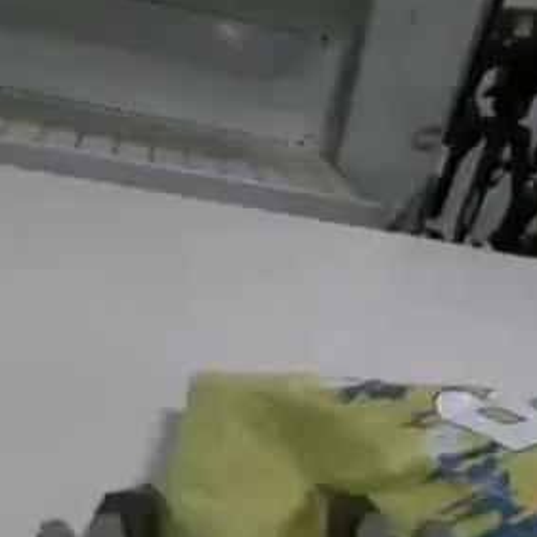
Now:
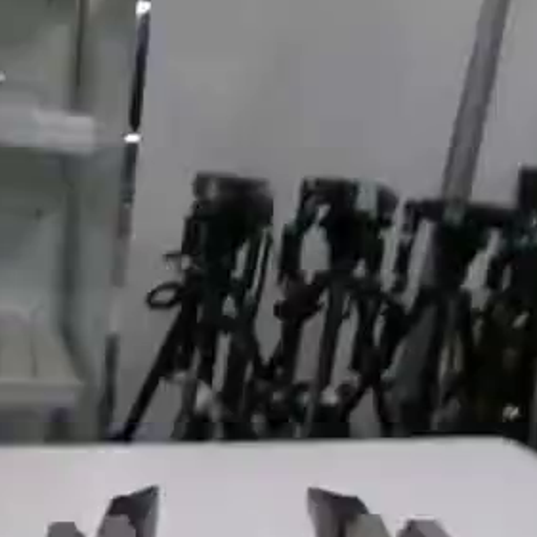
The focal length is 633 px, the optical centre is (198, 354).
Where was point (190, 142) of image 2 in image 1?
out of view
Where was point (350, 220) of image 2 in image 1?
out of view
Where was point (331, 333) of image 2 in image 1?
out of view
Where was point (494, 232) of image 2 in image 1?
out of view
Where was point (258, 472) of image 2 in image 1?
out of view
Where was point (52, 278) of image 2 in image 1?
[324, 106]
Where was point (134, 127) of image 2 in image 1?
out of view
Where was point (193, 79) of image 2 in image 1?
out of view
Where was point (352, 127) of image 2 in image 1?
out of view
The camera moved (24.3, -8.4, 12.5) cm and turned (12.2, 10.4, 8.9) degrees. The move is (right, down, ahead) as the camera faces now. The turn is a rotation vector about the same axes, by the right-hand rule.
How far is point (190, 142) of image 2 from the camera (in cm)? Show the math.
Same point in image 1: out of view, so can't triangulate
Estimated depth ~ 144.3 cm
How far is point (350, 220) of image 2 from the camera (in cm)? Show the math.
Same point in image 1: out of view, so can't triangulate
Estimated depth ~ 118.0 cm
